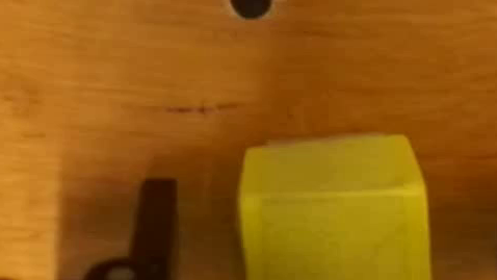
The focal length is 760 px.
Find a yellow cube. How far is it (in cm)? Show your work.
Position in the image: (338, 251)
Endpoints: (240, 242), (428, 230)
Size in the image = √((428 − 240)² + (242 − 230)²) = 188 px
Actual size ≈ 3.6 cm
Distance = focal length × actual size ÷ size in the image = 760 × 3.6 ÷ 188 = 14.6 cm
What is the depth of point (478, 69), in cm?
16.5
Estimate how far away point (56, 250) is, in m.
0.180
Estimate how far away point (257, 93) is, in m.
0.171
